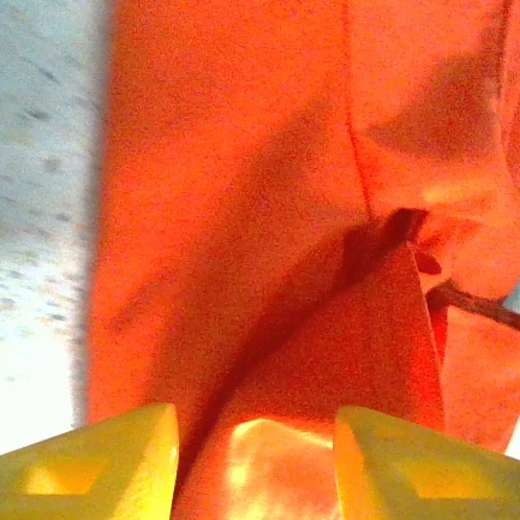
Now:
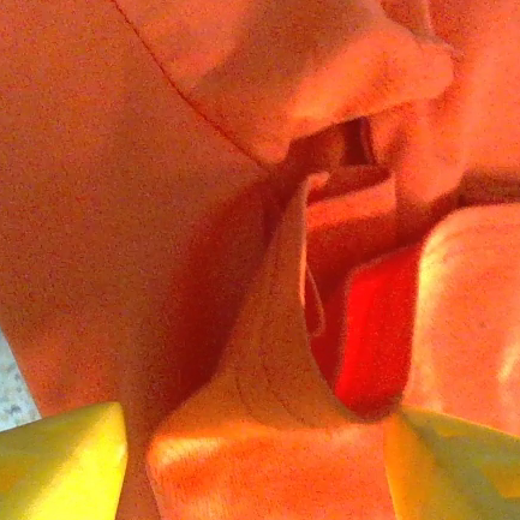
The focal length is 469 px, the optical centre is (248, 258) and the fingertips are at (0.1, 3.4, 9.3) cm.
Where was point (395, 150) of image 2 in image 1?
[431, 242]
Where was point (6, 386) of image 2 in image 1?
[61, 293]
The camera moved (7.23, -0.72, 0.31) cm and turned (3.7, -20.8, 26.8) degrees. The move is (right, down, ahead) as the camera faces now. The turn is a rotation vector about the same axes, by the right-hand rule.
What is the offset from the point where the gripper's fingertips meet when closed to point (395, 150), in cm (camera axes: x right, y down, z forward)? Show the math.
Match in image 1: (431, 242)
Lens distortion: small
Corrected for the turn = (431, 242) rotated by (-3.7, 20.8, -26.8) degrees = (633, 126)
Disparity in x = 633 - 395 = 238 px
Pixels from centre = 633 - 248 = 385 px
Depth = (focal length · move right - pixels from centre · move ahead) / disparity = (469 · 7.23 - 385 · 0.31) / 238 = (3390.87 - 119.35) / 238 = 3271.52 / 238 = 13.7 cm
Right of the camera = (x - centre x) · depth / focal length = (395 - 248) · 13.7 / 469 = 4.3 cm
Down from the camera = (y - centre y) · depth / focal length = (150 - 258) · 13.7 / 469 = -3.2 cm
Offset = (right, down, depth) - fingertips = (4.3, -3.2, 13.7) - (0.1, 3.4, 9.3) = (4.2, -6.6, 4.4) cm
Between the fingers? no
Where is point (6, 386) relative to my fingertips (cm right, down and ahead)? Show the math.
Match in image 1: (61, 293)
Lens distortion: small
Corrected for the turn = (61, 293) rotated by (-3.7, 20.8, -26.8) degrees = (274, 358)
Disparity in x = 274 - 6 = 268 px
Pixels from centre = 274 - 248 = 26 px
Depth = (focal length · move right - pixels from centre · move ahead) / disparity = (469 · 7.23 - 26 · 0.31) / 268 = (3390.87 - 8.06) / 268 = 3382.81 / 268 = 12.6 cm
Right of the camera = (x - centre x) · depth / focal length = (6 - 248) · 12.6 / 469 = -6.5 cm
Down from the camera = (y - centre y) · depth / focal length = (386 - 258) · 12.6 / 469 = 3.4 cm
Offset = (right, down, depth) - fingertips = (-6.5, 3.4, 12.6) - (0.1, 3.4, 9.3) = (-6.6, 0.0, 3.3) cm
Between the fingers? no
